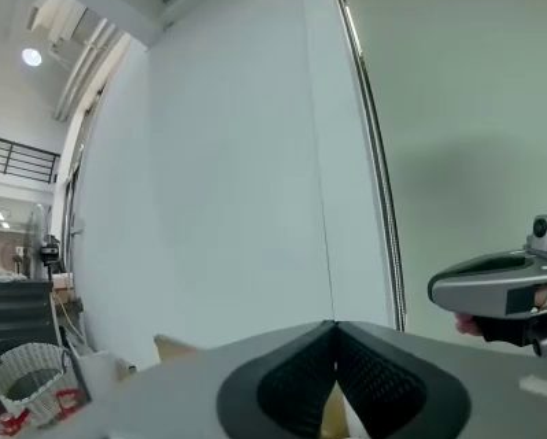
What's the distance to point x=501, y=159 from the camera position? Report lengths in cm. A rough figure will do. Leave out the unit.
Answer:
33
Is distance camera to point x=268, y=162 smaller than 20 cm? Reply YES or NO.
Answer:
NO.
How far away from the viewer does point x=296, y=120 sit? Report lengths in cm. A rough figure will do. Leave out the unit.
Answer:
44
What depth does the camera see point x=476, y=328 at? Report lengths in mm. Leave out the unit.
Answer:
110
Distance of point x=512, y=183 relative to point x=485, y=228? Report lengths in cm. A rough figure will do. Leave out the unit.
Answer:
15
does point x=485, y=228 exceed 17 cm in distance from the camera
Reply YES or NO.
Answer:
YES.
